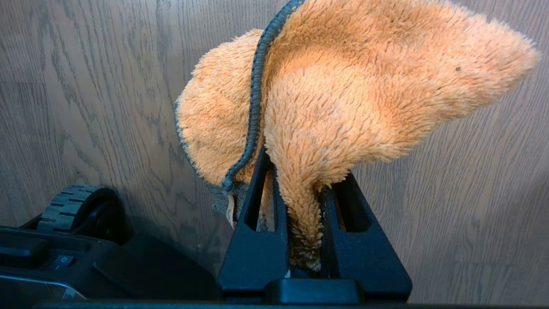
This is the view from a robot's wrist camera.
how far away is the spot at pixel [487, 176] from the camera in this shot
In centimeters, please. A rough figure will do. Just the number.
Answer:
49
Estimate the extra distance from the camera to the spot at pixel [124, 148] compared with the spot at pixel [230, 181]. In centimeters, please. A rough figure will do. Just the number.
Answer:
37
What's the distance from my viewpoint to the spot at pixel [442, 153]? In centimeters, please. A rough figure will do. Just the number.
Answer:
48
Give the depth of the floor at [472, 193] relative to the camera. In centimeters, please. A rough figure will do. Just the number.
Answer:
50
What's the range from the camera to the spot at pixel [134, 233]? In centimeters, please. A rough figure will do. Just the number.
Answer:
55
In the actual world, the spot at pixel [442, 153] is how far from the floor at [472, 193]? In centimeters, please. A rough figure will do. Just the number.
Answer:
10
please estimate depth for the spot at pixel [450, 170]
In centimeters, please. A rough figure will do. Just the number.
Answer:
49
